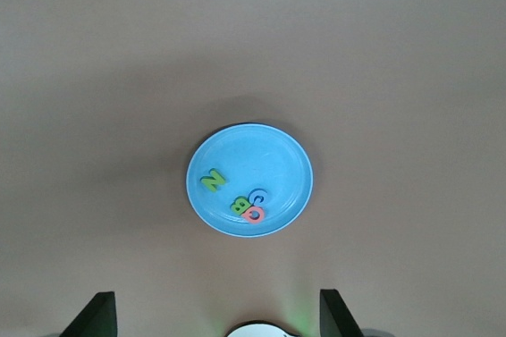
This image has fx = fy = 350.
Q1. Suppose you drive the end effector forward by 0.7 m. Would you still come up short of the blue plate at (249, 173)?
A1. no

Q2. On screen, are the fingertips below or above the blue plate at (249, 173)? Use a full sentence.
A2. The fingertips appear below the blue plate at (249, 173) in the frame.

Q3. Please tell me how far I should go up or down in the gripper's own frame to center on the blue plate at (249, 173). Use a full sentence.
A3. From the hand camera's perspective, the blue plate at (249, 173) is offset from the gripper centerline by 0.008 m up.

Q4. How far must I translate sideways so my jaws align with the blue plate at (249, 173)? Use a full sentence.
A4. The horizontal offset in the image from the tool tip to the blue plate at (249, 173) is 0.029 m to the right.

